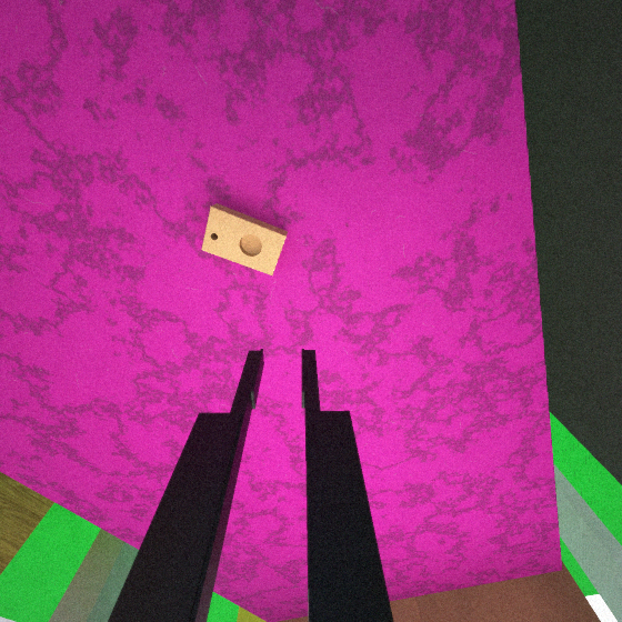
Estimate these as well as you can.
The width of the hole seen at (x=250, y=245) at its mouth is 2 cm.
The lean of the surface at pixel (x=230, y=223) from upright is 90 deg.
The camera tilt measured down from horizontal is 61 deg.
